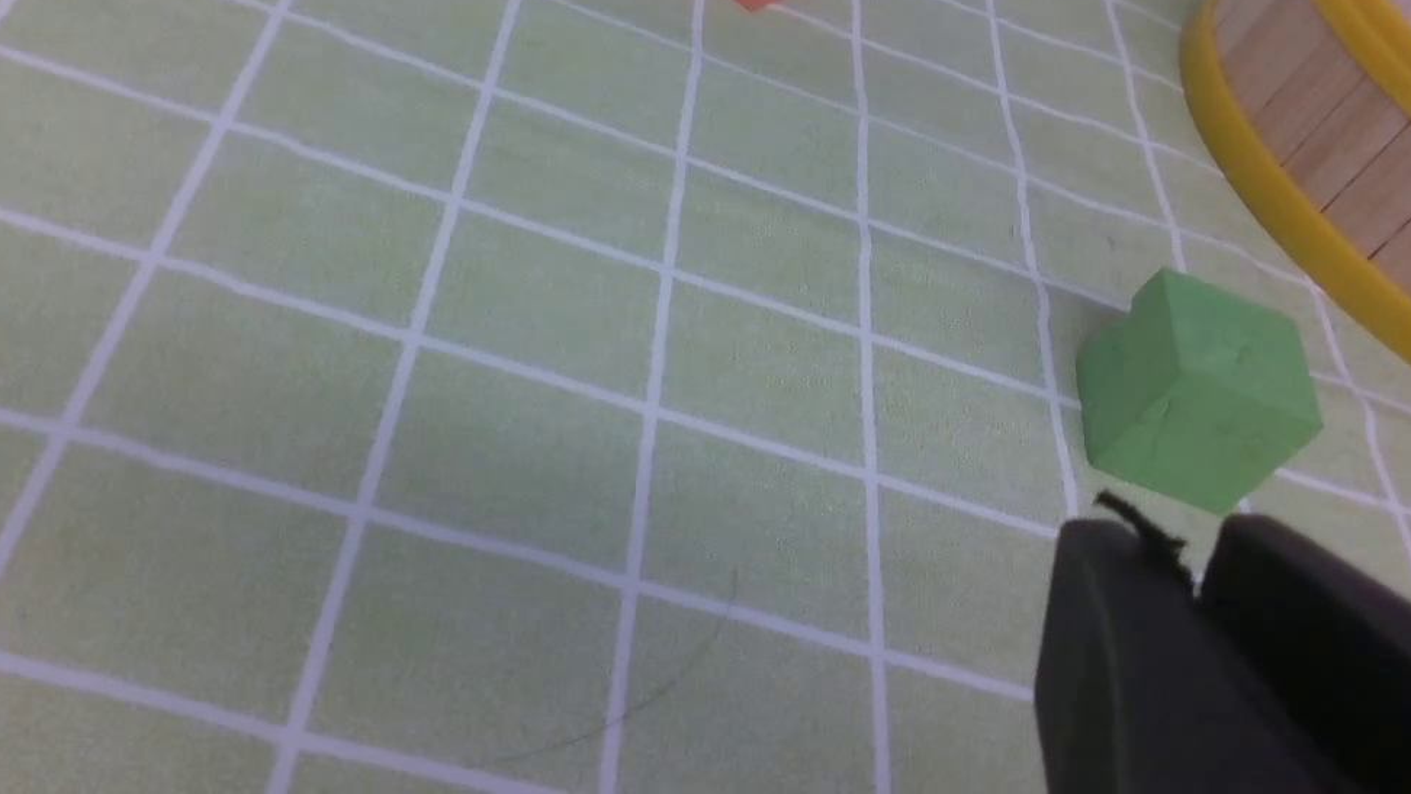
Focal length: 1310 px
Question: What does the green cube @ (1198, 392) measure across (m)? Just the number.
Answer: 0.053

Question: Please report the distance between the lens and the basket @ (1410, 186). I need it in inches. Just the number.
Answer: 14.2

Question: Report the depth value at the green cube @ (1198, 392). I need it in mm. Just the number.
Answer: 277

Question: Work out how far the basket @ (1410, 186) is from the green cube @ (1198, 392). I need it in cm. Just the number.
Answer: 13.3

